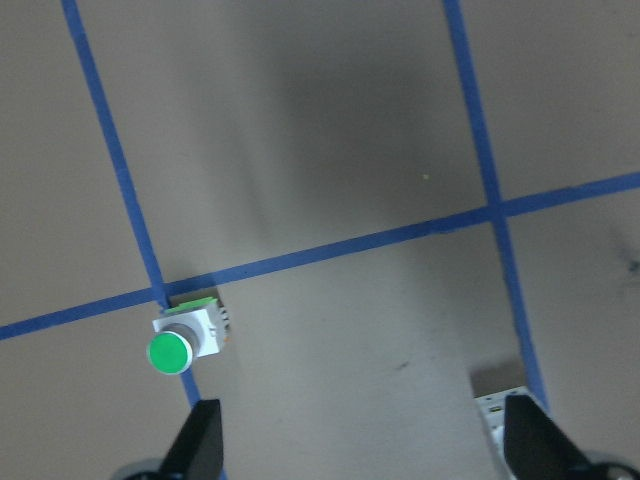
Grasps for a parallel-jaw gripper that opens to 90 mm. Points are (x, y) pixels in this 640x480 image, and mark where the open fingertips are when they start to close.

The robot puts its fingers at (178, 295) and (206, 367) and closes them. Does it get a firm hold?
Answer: Yes

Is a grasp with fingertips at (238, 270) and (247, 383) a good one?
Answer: No

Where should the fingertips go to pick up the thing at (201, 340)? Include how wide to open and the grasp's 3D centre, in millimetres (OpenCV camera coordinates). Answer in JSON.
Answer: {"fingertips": [[173, 294], [201, 369]], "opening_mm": 53, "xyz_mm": [-90, 62, 302]}

